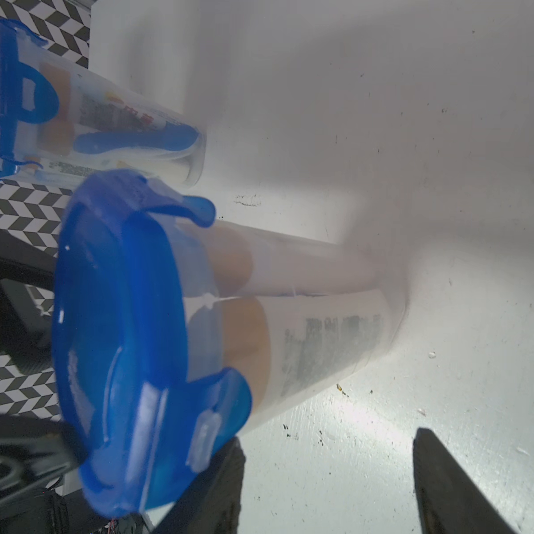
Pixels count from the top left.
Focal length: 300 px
With respect to the fingers, the lid seen at [151, 416] is located on the left.
In the camera picture, the vertical way to aim at the lid seen at [151, 416] is up.
